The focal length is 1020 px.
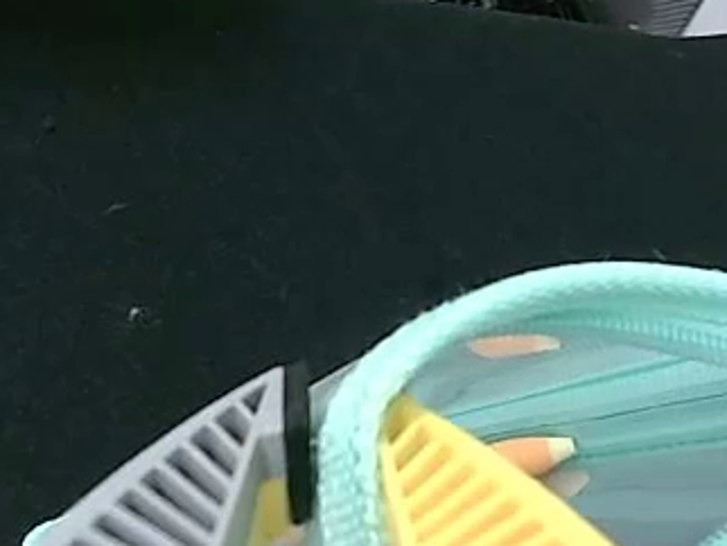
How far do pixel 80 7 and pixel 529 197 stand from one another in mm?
156

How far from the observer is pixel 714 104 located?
358 mm

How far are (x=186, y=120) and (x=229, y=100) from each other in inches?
0.61

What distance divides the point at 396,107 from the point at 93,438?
0.142 metres

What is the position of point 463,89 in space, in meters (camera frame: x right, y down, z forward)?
(0.033, -0.061, 0.339)

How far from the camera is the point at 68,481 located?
261mm

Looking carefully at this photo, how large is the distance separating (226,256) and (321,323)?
34 mm

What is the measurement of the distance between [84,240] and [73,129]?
0.123ft

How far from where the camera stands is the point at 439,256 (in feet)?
1.024

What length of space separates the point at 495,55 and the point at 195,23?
101 millimetres

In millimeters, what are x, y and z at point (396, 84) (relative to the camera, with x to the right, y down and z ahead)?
(11, -62, 336)

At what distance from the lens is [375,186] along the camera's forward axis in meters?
0.319

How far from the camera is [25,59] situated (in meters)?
0.315

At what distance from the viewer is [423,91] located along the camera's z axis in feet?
1.105

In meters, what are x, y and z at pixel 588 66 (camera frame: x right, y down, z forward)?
(0.078, -0.072, 0.354)

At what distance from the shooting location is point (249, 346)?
288 millimetres

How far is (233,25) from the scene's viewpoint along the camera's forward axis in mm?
335

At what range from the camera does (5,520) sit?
0.836ft
